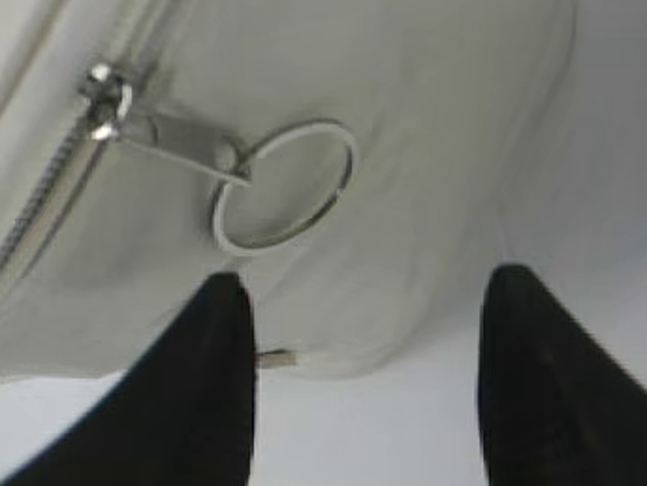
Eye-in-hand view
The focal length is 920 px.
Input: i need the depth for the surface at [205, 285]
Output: 114 mm
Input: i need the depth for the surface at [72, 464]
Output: 80 mm
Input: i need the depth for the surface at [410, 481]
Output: 229 mm
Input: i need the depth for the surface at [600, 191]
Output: 210 mm
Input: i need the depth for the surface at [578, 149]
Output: 214 mm
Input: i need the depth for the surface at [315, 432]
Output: 246 mm
